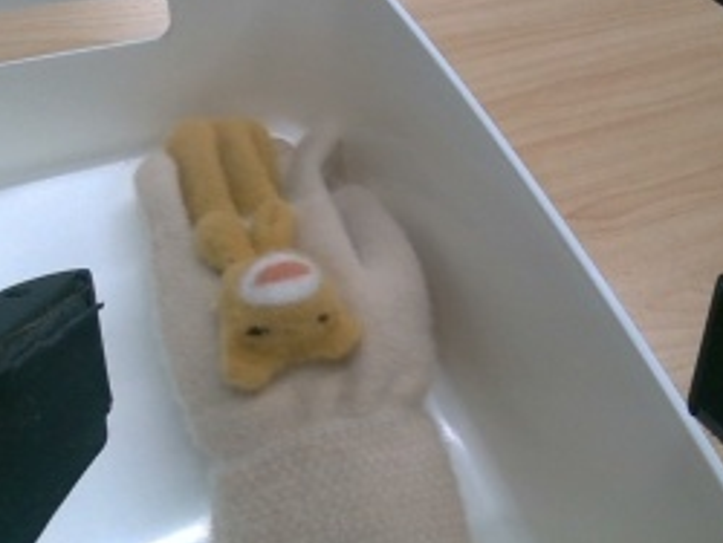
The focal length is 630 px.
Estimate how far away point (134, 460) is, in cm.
21.5
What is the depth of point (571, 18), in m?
0.382
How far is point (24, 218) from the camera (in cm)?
25.8
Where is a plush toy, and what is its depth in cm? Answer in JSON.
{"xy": [284, 316], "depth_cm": 17.9}
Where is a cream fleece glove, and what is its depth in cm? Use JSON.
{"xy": [339, 512], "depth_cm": 17.4}
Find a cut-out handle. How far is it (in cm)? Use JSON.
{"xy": [59, 30], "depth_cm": 30.8}
